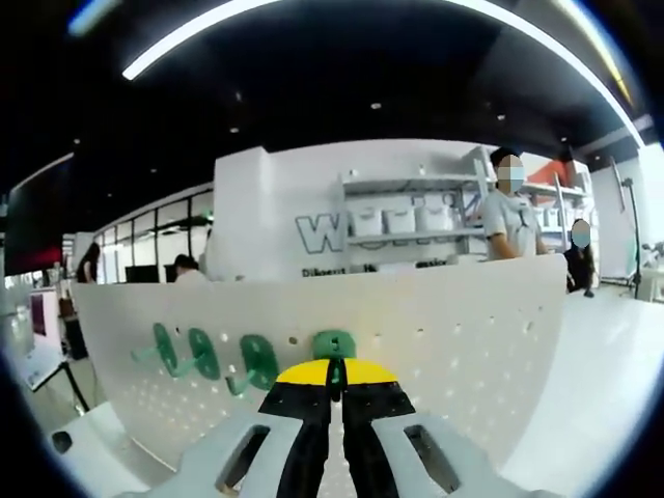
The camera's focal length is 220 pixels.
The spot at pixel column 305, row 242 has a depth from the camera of 105.5 inches.
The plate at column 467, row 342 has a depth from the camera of 4.6 inches.
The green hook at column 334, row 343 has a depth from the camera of 4.8 inches.
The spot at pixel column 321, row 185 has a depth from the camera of 104.3 inches.
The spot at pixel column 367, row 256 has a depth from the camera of 102.1 inches.
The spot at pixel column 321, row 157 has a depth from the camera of 103.7 inches.
